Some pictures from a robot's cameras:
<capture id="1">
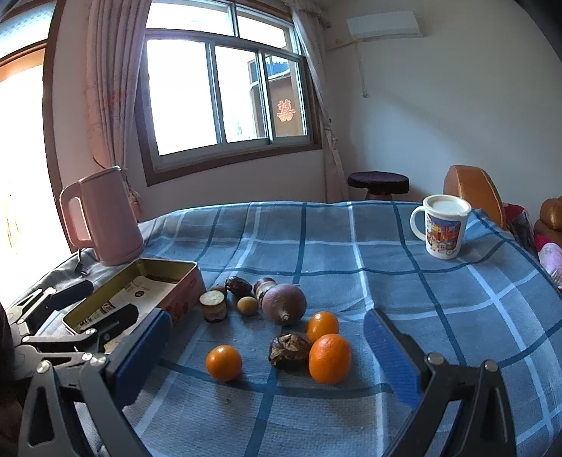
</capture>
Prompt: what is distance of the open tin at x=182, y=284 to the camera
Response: Roughly 28.8 cm.

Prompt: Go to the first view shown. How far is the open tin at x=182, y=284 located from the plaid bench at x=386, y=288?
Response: Roughly 29.0 cm.

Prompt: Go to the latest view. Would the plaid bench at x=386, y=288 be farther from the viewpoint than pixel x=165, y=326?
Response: Yes.

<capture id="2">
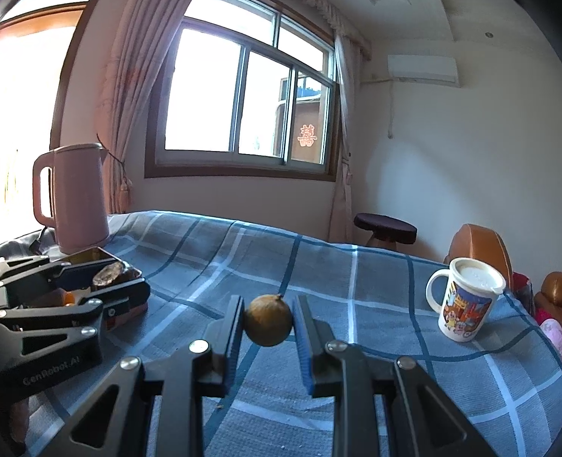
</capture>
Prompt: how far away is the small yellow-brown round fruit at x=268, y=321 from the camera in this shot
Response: Roughly 10.4 cm.

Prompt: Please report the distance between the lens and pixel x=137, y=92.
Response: Roughly 79.5 cm.

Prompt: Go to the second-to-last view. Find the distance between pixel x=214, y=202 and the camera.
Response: Roughly 154.6 cm.

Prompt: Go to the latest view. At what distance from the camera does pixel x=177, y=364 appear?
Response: Roughly 6.2 cm.

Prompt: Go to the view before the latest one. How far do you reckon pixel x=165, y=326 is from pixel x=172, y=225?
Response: Roughly 51.7 cm.

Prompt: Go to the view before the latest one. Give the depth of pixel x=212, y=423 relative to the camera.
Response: Roughly 14.2 cm.

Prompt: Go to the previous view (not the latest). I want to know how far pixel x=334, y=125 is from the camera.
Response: Roughly 253.9 cm.

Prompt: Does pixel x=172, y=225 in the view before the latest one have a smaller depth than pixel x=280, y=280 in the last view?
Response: No.

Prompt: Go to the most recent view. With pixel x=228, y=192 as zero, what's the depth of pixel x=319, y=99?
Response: Roughly 61.1 cm.

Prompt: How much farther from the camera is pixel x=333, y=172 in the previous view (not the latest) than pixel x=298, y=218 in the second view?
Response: 36.7 cm.

